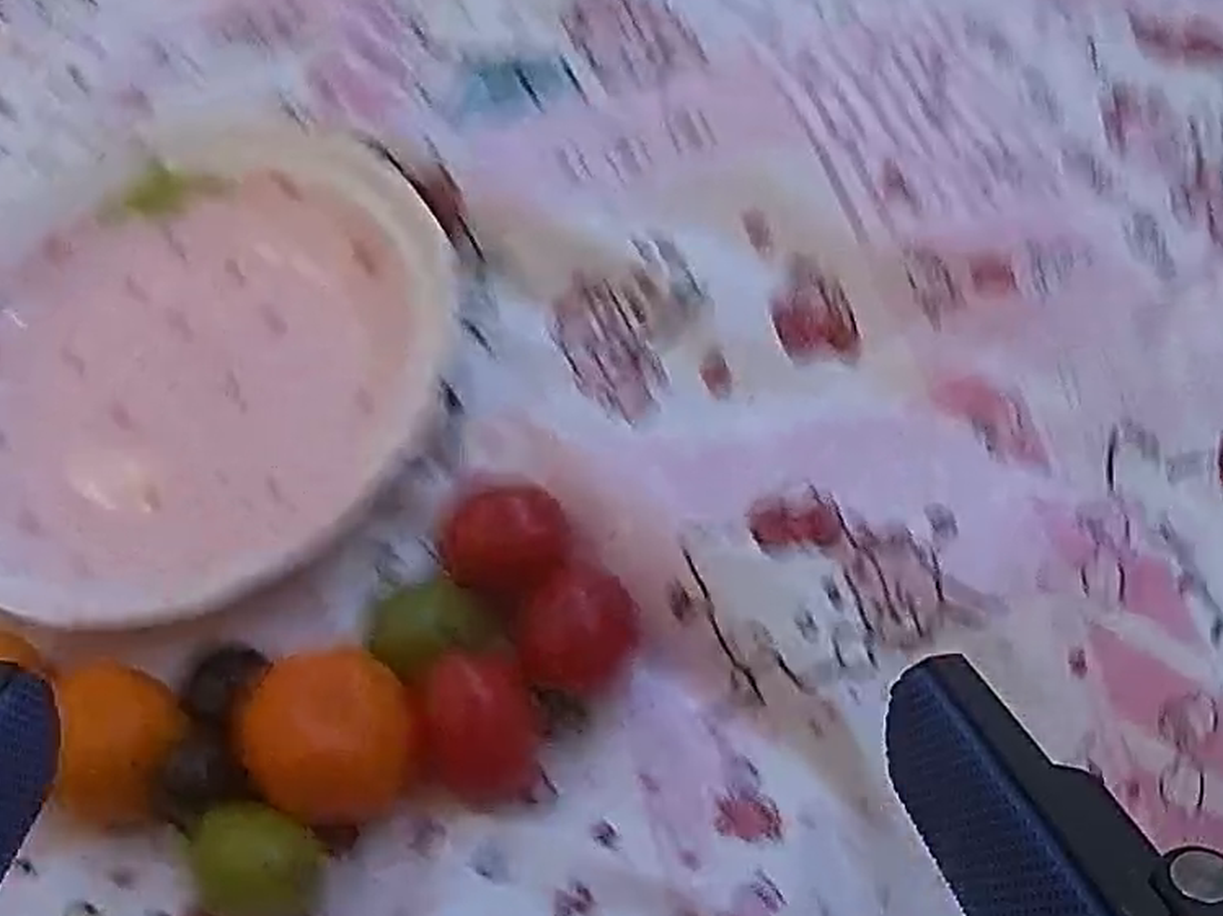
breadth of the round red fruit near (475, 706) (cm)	2.8
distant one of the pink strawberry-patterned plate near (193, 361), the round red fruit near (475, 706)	pink strawberry-patterned plate
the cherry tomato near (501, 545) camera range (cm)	25.1
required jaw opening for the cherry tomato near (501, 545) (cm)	3.4
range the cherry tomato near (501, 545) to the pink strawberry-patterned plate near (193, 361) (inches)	5.6
